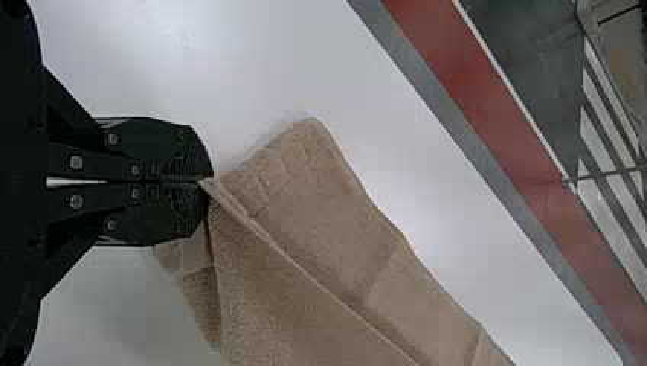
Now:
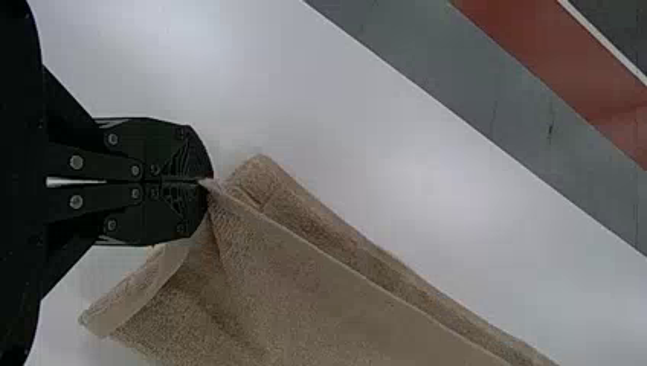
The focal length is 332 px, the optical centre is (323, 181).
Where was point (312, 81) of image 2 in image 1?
[356, 80]
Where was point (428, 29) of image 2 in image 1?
hidden
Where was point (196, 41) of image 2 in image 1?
[280, 22]
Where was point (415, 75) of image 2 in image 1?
hidden
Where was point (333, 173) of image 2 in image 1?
[364, 154]
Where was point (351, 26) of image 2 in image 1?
hidden
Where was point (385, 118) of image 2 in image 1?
[403, 124]
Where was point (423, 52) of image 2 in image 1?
hidden
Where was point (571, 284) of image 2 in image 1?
[511, 287]
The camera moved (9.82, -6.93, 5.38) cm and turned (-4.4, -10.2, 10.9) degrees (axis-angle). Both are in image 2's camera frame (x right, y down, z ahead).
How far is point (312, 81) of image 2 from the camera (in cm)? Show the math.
Same point in image 1: (356, 80)
Lens distortion: small
With the camera's turn undone = (356, 80) rotated by (4.4, 10.2, -10.9) degrees = (395, 37)
Shift in x = 395 - 312 = 83 px
Pixels from centre = 395 - 323 = 72 px
Depth = (focal length * move right - pixels from centre * move ahead) / shift = (332 * 9.82 - 72 * 5.38) / 83 = (3260.24 - 387.36) / 83 = 2872.88 / 83 = 34.6 cm
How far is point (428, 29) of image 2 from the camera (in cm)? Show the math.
Same point in image 1: hidden, so can't triangulate
Depth by eye ≈ 167.5 cm
